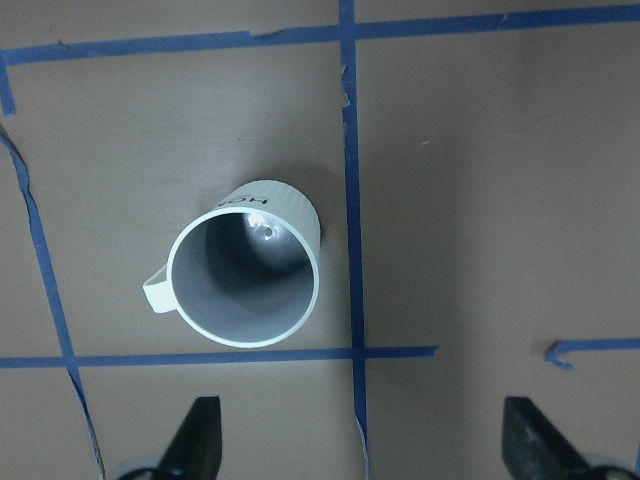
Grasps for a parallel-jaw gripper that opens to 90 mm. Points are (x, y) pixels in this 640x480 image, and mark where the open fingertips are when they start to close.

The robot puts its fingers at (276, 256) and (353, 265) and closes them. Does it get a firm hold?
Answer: Yes

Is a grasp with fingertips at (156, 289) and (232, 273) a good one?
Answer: Yes

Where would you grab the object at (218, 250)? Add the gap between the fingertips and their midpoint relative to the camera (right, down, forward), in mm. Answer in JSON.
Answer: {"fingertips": [[280, 265], [351, 286]], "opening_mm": 46, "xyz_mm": [-8, 23, 292]}

